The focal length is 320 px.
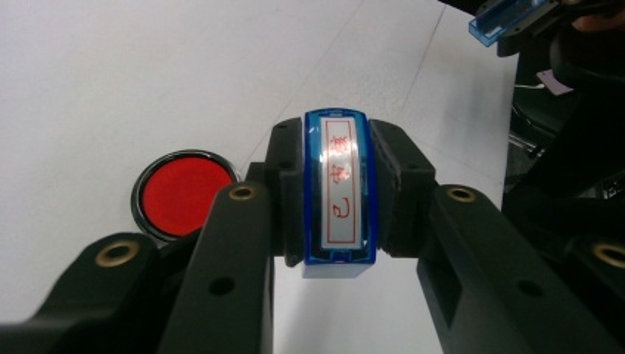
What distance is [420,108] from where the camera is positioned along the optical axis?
30.6 centimetres

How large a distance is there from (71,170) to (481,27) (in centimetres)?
31.0

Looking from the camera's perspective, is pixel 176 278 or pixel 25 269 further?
pixel 25 269

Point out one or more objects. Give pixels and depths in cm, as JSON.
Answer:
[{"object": "stamp", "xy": [339, 193], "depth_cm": 9.1}]

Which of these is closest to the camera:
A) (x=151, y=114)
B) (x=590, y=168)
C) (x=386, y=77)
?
(x=151, y=114)

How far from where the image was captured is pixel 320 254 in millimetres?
93

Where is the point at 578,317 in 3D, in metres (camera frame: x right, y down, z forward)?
(0.040, 0.021, 0.048)

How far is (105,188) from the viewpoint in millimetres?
206

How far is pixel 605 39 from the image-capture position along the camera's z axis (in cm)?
28.9

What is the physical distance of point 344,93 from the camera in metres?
0.295

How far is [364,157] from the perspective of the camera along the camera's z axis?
0.093 m

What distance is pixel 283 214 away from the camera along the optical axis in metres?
0.087

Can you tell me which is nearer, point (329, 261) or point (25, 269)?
point (329, 261)

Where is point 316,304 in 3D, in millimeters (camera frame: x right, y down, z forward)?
(2, 79, 197)

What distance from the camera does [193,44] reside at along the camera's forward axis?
0.286 meters

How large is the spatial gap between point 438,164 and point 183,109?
215 mm

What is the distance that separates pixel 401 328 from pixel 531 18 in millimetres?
226

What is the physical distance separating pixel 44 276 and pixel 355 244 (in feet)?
0.604
